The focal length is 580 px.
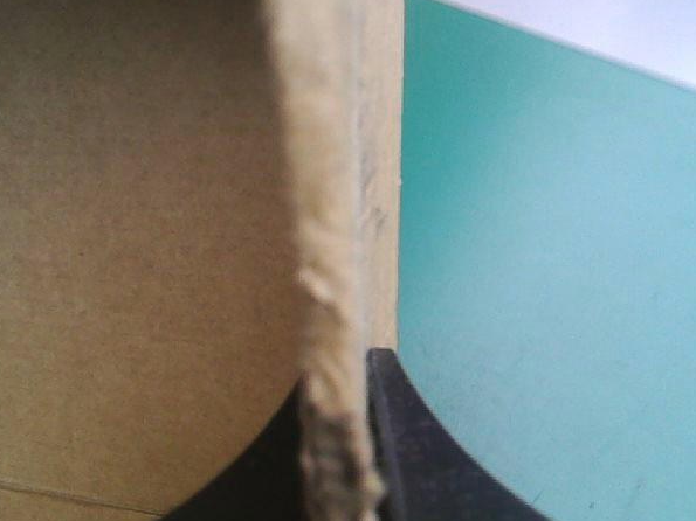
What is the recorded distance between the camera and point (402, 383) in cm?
10.3

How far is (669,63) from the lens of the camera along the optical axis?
0.581 metres

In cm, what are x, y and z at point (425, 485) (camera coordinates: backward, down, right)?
(-7.3, 2.8, 1.0)

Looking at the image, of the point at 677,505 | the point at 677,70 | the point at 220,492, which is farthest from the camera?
the point at 677,70

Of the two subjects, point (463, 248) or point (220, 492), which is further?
point (463, 248)

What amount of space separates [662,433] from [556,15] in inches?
16.91

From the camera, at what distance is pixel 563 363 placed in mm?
476

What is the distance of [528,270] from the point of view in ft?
1.683

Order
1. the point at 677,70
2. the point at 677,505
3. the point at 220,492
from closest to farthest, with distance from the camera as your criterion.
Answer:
1. the point at 220,492
2. the point at 677,505
3. the point at 677,70

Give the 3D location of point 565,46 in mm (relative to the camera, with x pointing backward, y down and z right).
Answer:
(-613, -229, 231)

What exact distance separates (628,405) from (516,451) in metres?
0.095

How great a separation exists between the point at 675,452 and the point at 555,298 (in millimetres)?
142

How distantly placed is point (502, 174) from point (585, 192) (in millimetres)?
76

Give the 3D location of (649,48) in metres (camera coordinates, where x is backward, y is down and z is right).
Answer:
(-0.588, -0.217, 0.307)

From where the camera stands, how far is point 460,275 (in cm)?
51.7

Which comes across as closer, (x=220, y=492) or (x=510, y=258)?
(x=220, y=492)

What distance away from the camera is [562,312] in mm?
494

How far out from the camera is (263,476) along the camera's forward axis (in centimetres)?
7.5

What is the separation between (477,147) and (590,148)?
10.5cm

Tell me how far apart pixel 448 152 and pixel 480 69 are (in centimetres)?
11.0

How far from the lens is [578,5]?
2.000 feet

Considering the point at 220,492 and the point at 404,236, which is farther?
the point at 404,236

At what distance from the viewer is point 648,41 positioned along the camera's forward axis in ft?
1.932
